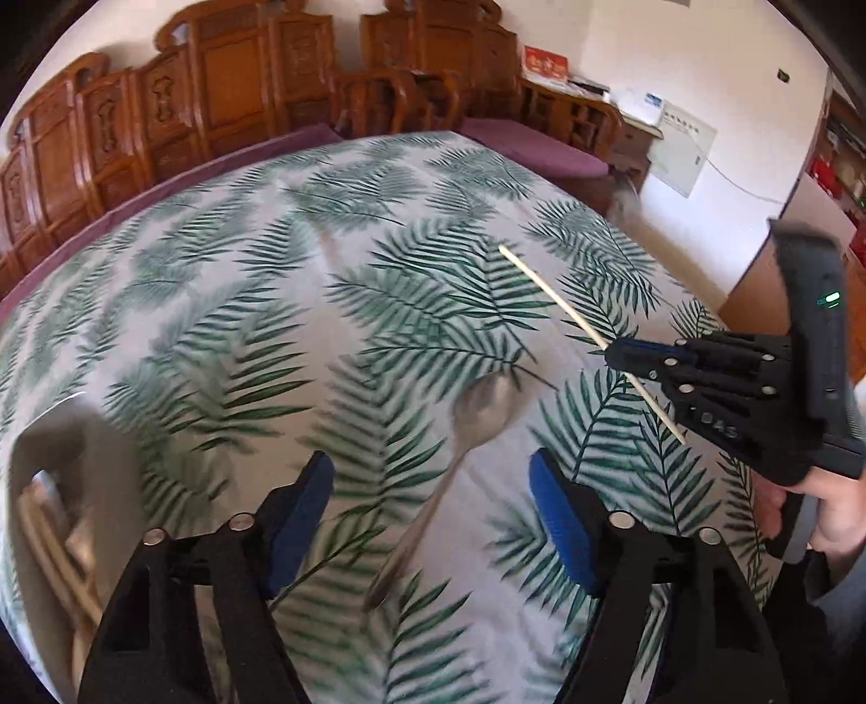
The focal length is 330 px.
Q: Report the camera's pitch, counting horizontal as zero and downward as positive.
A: 52°.
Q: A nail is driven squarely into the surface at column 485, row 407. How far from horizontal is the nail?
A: 89°.
